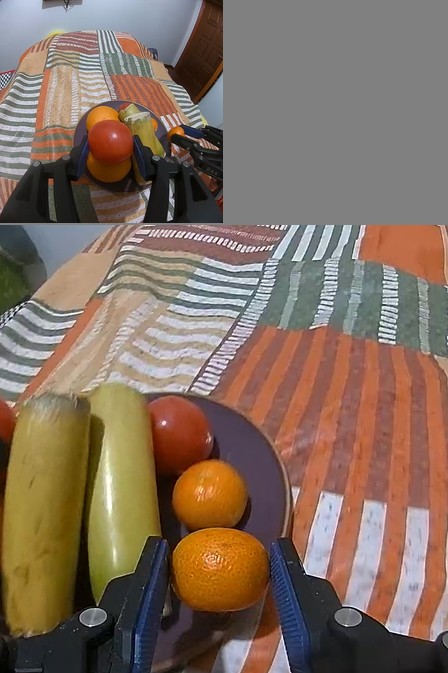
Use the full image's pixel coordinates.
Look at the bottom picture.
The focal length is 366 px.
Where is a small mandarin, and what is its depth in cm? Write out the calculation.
Position in the image: (211, 495)
Edges: (172, 498), (247, 492)
Size in pixels = √((247 - 172)² + (498 - 492)²) = 75 px
Real size ≈ 3.7 cm
Distance = focal length × real size / size in pixels = 366 × 3.7 / 75 = 18.1 cm
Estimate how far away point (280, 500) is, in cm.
17.9
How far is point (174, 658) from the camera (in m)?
0.133
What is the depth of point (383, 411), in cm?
21.8
